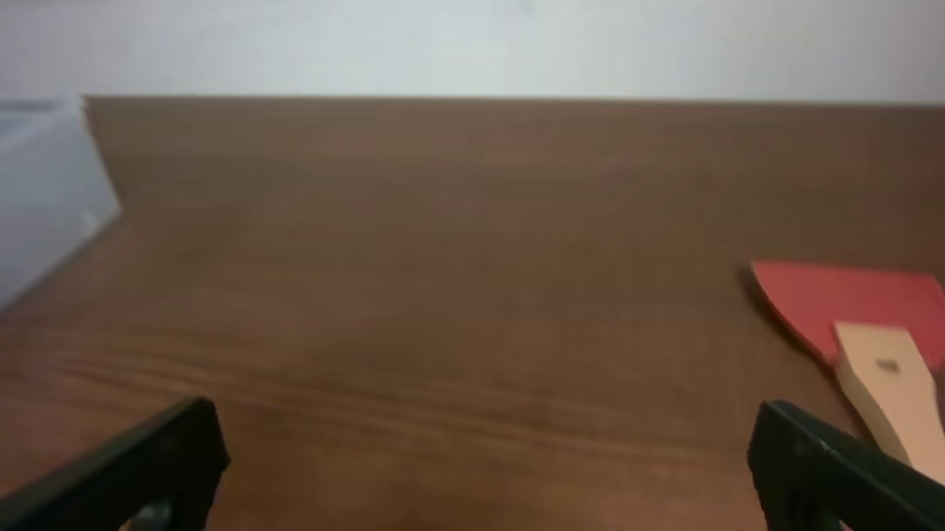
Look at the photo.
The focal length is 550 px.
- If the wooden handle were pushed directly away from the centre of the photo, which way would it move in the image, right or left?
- Right.
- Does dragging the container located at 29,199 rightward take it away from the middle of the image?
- No.
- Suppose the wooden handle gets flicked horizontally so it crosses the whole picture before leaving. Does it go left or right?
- Left.
